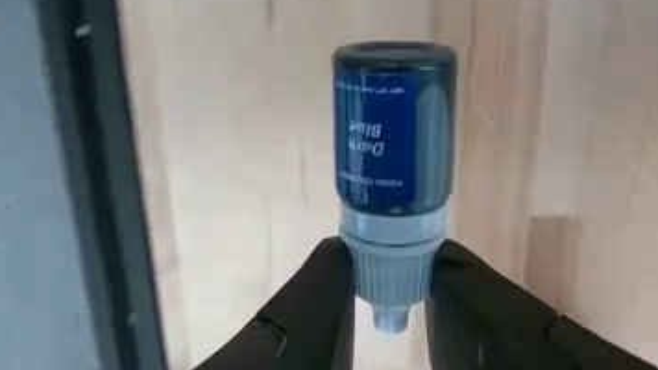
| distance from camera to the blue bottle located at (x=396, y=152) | 8.7 centimetres |
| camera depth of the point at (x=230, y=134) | 14.4 centimetres |
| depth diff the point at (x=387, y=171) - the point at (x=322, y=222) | -6.1 centimetres |
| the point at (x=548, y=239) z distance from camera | 14.5 centimetres |
